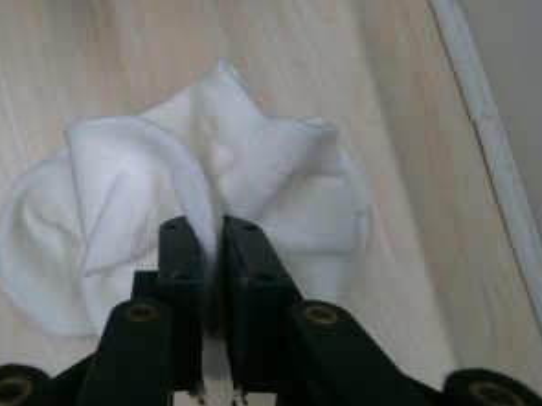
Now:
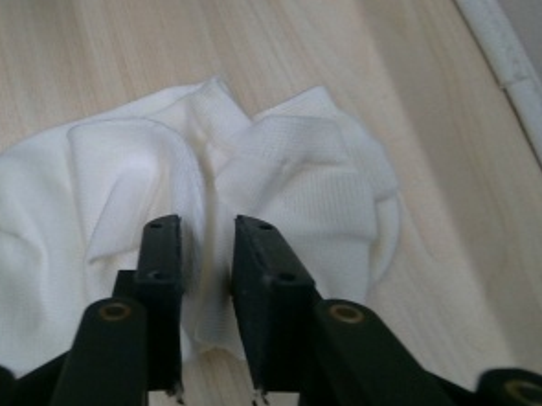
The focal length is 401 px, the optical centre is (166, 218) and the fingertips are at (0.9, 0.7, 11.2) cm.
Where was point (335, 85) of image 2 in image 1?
[332, 110]
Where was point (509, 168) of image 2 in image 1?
[469, 191]
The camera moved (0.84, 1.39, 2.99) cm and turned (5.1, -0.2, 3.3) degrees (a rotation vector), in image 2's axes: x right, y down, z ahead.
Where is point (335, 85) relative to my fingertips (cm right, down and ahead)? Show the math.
Match in image 1: (332, 110)
Lens distortion: small
With the camera's turn undone = (332, 110) rotated by (-5.1, 0.2, -3.3) degrees = (325, 138)
Disparity in y = 138 - 85 = 53 px
Pixels from centre = 138 - 218 = -80 px
Depth = (focal length × move down - pixels from centre × move ahead) / disparity = (401 × 1.39 - (-80) × 2.99) / 53 = (557.39 - (-239.2)) / 53 = 796.59 / 53 = 15.0 cm
Right of the camera = (x - centre x) × depth / focal length = (335 - 166) × 15.0 / 401 = 6.3 cm
Down from the camera = (y - centre y) × depth / focal length = (85 - 218) × 15.0 / 401 = -5.0 cm
Offset = (right, down, depth) - fingertips = (6.3, -5.0, 15.0) - (0.9, 0.7, 11.2) = (5.4, -5.7, 3.8) cm
Between the fingers? no
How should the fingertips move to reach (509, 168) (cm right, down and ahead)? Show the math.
Match in image 1: (469, 191)
Lens distortion: small
With the camera's turn undone = (469, 191) rotated by (-5.1, 0.2, -3.3) degrees = (469, 209)
Disparity in y = 209 - 168 = 41 px
Pixels from centre = 209 - 218 = -9 px
Depth = (focal length × move down - pixels from centre × move ahead) / disparity = (401 × 1.39 - (-9) × 2.99) / 41 = (557.39 - (-26.91)) / 41 = 584.3 / 41 = 14.3 cm
Right of the camera ≈ 12.4 cm
Down from the camera ≈ -1.8 cm
Offset = (right, down, depth) - fingertips = (12.4, -1.8, 14.3) - (0.9, 0.7, 11.2) = (11.5, -2.5, 3.1) cm
Between the fingers? no
